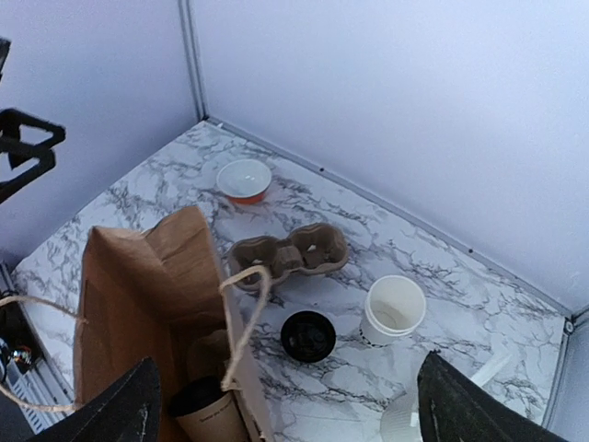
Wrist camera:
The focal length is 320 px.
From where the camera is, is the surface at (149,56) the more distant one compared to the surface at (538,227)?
yes
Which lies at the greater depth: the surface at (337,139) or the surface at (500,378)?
the surface at (337,139)
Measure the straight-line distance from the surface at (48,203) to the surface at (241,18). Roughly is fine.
65 centimetres
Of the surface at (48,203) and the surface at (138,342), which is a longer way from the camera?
the surface at (48,203)
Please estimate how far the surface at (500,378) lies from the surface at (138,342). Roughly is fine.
59 centimetres
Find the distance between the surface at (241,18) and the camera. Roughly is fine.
64 centimetres
